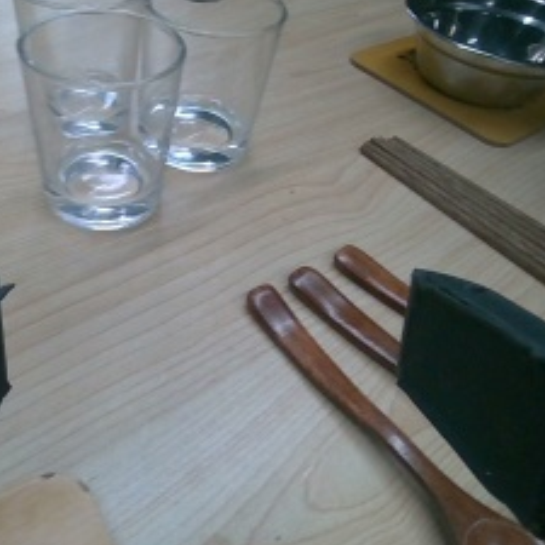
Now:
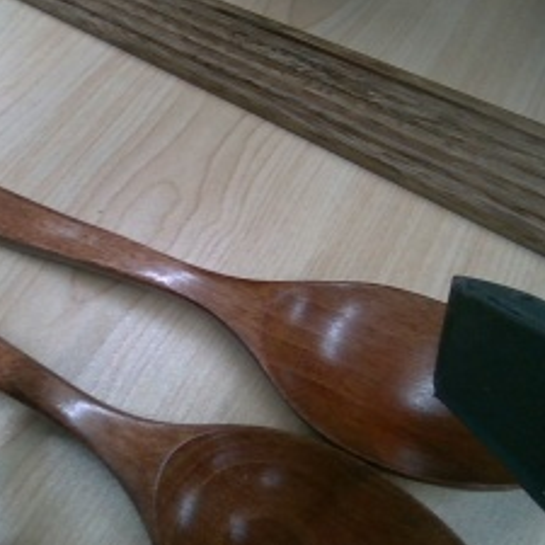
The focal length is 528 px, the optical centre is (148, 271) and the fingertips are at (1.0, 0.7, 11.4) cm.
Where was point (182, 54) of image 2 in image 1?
[523, 252]
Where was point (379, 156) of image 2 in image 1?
out of view
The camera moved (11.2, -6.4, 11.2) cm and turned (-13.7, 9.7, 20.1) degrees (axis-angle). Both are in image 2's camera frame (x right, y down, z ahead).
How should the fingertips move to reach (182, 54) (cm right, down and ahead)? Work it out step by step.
In image 1: (523, 252)
Lens distortion: small
With the camera's turn undone = (523, 252) rotated by (13.7, -9.7, -20.1) degrees = (373, 22)
Disparity in x = 373 - 182 = 191 px
Pixels from centre = 373 - 148 = 225 px
Depth = (focal length * move right - pixels from centre * move ahead) / disparity = (528 * 11.2 - 225 * 11.2) / 191 = (5913.6 - 2520) / 191 = 3393.6 / 191 = 17.8 cm
Right of the camera = (x - centre x) * depth / focal length = (182 - 148) * 17.8 / 528 = 1.1 cm
Down from the camera = (y - centre y) * depth / focal length = (54 - 271) * 17.8 / 528 = -7.3 cm
From the fingertips = (right, down, depth) - fingertips = (1.1, -7.3, 17.8) - (1.0, 0.7, 11.4) = (0.1, -8.0, 6.4) cm
Is that point where the fingertips would close? no
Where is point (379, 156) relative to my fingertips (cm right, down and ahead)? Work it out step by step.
In image 1: out of view, so can't triangulate
Estimated depth: about 15.4 cm
Right of the camera = (x - centre x) * depth / focal length = (379 - 148) * 15.4 / 528 = 6.7 cm
Down from the camera = (y - centre y) * depth / focal length = (156 - 271) * 15.4 / 528 = -3.4 cm
From the fingertips = (right, down, depth) - fingertips = (6.7, -3.4, 15.4) - (1.0, 0.7, 11.4) = (5.7, -4.1, 4.0) cm
Is that point where the fingertips would close? no
